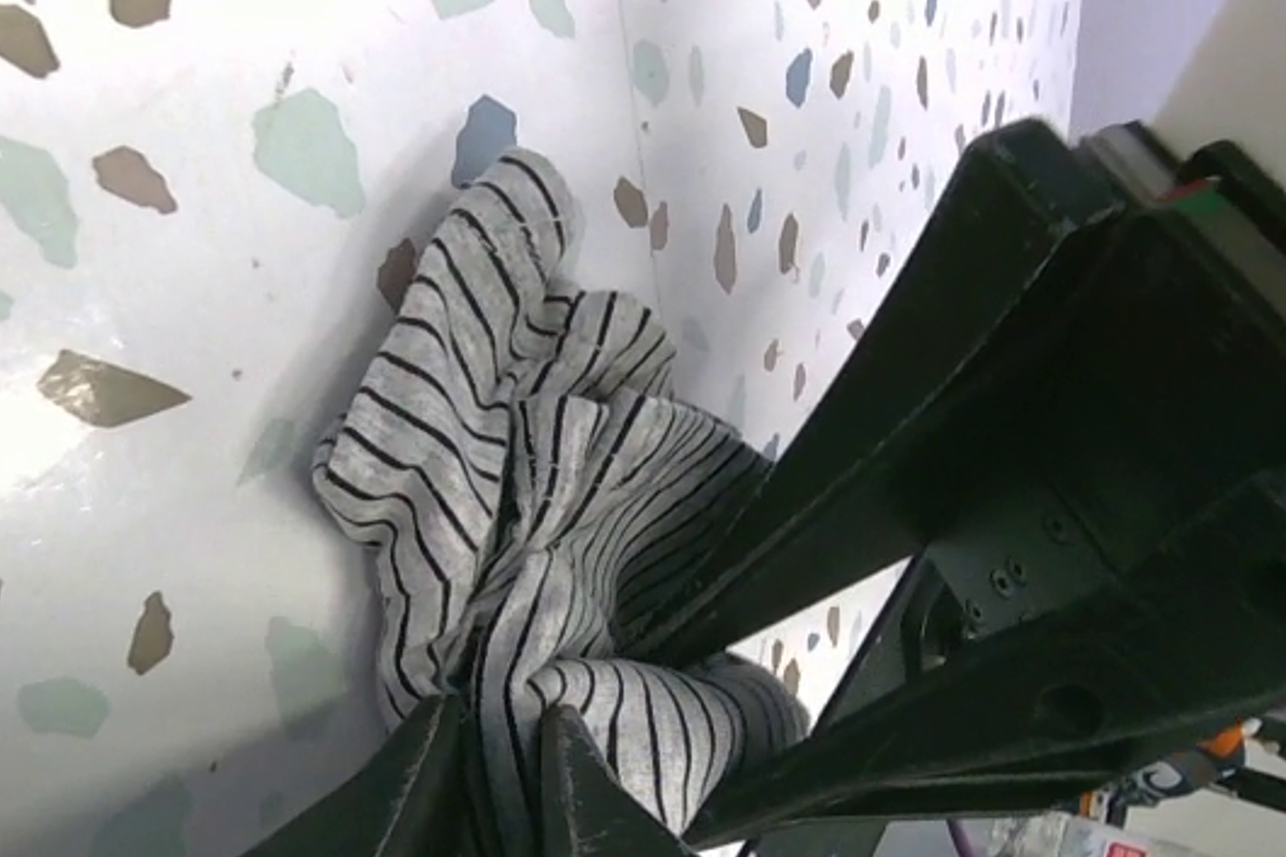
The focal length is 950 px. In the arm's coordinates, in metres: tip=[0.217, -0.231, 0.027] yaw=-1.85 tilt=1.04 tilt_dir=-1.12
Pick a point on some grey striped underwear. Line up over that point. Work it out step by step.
Grey striped underwear: at (522, 474)
Going straight down, the gripper lands at: (499, 722)
Offset right in the image ≈ 0.009 m
Offset up in the image ≈ 0.038 m
Image right, in the arm's axes = (cos(yaw), sin(yaw)) = (cos(-1.85), sin(-1.85)) = (-0.276, -0.961)
Image up, in the arm's axes = (-sin(yaw), cos(yaw)) = (0.961, -0.276)
Move = offset right × image right + offset up × image up = 0.009 × (-0.276, -0.961) + 0.038 × (0.961, -0.276) = (0.034, -0.019) m
New position = tip + move = (0.217, -0.231) + (0.034, -0.019) = (0.251, -0.250) m
Length of the move = √(0.034² + (-0.019)²) = 0.039 m
Lined up before the move (within 0.02 m)? 0.039 ≥ 0.02, so no
